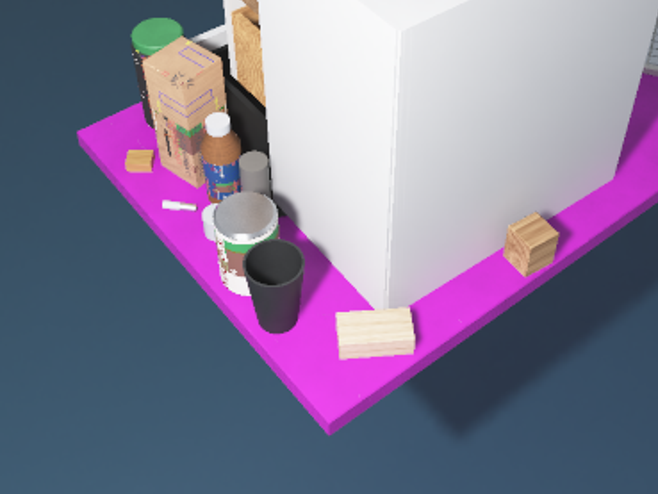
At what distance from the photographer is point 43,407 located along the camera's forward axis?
2157 mm

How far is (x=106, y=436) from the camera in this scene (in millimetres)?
2110

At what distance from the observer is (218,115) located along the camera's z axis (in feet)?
3.897

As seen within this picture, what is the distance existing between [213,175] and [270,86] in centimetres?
16.7

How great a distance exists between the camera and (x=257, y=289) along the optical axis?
1066 millimetres

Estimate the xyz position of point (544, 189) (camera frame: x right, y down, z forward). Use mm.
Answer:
(264, -70, 1185)

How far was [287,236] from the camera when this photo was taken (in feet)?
4.041

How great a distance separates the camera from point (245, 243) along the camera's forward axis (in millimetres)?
1094

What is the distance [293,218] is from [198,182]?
0.141 meters

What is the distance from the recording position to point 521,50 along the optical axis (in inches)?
37.80

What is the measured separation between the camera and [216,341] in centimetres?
226.0

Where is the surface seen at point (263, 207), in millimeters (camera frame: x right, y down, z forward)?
(-75, -46, 1114)

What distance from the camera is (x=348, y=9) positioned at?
879 mm

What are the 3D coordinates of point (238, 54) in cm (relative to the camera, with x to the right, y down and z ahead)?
(-11.1, -23.5, 117.0)
